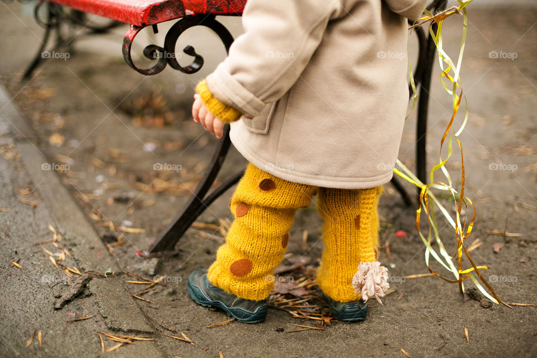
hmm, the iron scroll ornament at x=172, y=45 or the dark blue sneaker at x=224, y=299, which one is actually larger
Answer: The iron scroll ornament.
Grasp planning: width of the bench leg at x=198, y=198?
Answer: 0.035 metres.
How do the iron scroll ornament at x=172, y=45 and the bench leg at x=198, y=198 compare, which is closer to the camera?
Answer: The iron scroll ornament.
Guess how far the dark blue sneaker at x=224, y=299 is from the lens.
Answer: 1.004 metres.
